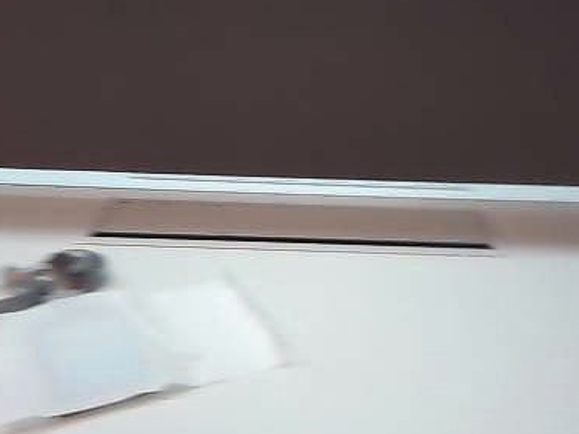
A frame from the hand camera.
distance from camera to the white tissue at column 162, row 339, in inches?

Somewhere near 19in.

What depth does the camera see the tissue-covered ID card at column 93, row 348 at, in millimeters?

Approximately 469mm.

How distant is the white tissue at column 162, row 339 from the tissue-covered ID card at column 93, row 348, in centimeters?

roughly 5cm

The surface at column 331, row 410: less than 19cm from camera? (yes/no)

no

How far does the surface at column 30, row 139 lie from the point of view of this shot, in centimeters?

It's about 75cm away.

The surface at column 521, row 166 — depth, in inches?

29in or so.

